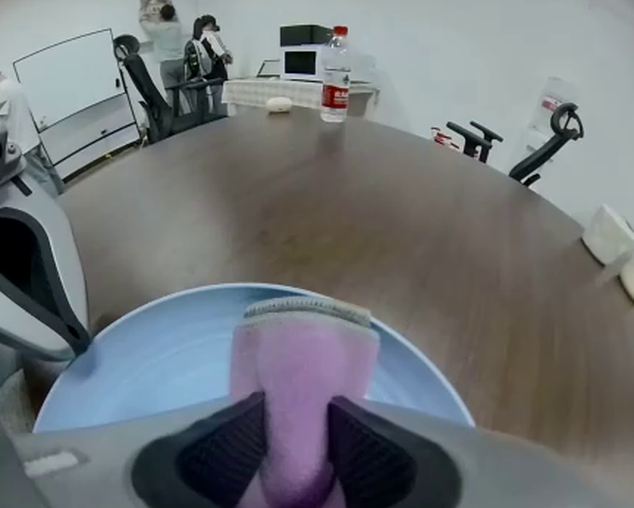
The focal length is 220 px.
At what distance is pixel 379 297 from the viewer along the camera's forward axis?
0.582 ft

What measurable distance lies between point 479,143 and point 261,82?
1586 millimetres

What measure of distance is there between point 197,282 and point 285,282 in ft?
0.25

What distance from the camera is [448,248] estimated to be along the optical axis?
0.760 feet

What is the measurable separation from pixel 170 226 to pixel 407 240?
0.26 metres

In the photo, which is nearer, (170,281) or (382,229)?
(170,281)

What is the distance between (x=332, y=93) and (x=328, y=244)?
0.48 metres

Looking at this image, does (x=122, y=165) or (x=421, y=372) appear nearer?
(x=421, y=372)

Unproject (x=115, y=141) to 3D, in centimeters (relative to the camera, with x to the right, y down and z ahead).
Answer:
(-294.9, -183.3, 247.6)

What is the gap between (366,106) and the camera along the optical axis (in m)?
2.15

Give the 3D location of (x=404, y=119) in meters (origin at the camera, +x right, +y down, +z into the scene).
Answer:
(0.902, -1.385, 2.120)

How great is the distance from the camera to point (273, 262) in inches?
7.66

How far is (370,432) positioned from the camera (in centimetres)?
6.6

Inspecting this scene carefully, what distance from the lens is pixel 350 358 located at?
0.11 meters

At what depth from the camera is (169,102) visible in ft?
4.84

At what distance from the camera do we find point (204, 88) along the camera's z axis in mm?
1322

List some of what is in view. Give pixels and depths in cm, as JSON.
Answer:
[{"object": "cloth", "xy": [297, 373], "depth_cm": 10.2}]

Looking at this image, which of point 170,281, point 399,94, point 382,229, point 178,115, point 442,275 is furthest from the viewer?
point 399,94
